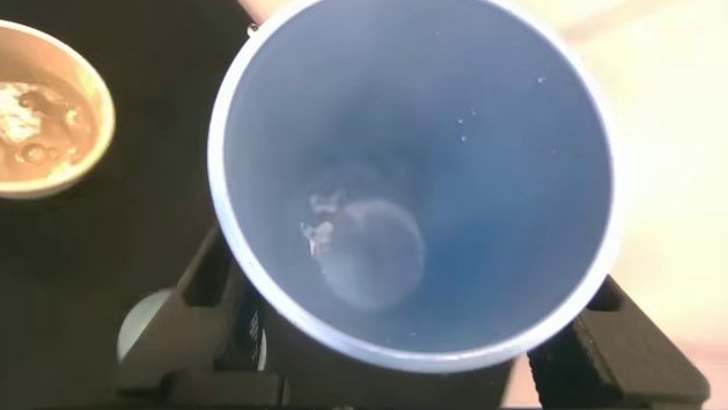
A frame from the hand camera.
- the spot at pixel (683, 198) observed depth (m): 0.41
- farther one between the spot at pixel (314, 31) and the spot at pixel (93, 243): spot at pixel (93, 243)
- estimated depth of the spot at pixel (610, 226) (m): 0.07
- the spot at pixel (663, 55) camera range (m): 0.37
